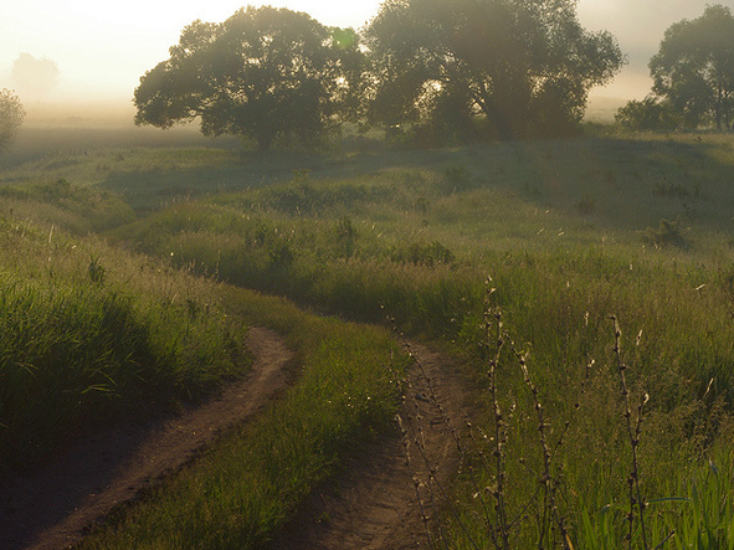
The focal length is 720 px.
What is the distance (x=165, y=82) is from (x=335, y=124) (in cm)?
1351

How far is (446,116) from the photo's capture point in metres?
55.4

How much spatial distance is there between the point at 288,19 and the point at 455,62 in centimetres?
1358

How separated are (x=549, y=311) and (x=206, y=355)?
5.03 metres

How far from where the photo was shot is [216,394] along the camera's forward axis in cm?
991

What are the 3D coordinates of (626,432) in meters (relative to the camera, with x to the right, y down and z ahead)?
(2.09, 1.27, 5.66)

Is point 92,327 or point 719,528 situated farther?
point 92,327

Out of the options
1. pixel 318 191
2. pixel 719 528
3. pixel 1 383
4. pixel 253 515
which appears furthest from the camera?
pixel 318 191

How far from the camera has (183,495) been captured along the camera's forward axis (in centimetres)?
655

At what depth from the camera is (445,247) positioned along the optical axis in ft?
56.2

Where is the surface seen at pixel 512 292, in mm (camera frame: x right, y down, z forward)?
(2488, 295, 12117)

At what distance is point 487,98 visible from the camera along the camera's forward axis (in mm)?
54677

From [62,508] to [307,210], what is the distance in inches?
884

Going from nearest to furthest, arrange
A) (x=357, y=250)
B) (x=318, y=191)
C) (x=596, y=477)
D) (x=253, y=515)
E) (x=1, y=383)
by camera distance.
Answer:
(x=596, y=477) < (x=253, y=515) < (x=1, y=383) < (x=357, y=250) < (x=318, y=191)

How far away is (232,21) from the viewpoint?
5624 cm

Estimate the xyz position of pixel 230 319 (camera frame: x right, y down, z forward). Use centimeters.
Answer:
(-243, 79, 1305)

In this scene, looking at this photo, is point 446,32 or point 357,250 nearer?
point 357,250

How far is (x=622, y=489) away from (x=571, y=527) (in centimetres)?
50

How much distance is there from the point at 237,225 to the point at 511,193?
1409cm

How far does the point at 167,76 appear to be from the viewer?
55.6m

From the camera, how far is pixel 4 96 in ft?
195

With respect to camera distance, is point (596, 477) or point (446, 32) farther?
point (446, 32)

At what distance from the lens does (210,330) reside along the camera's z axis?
36.8ft
